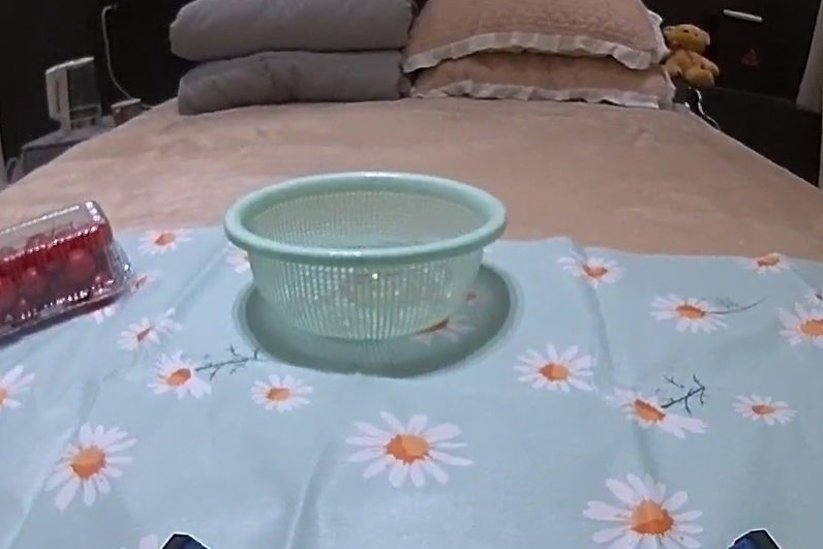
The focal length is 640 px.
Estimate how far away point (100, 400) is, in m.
0.363
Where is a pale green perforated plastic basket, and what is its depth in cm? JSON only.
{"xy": [349, 253], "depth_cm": 37.8}
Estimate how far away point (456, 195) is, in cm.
52.4
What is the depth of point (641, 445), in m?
0.347
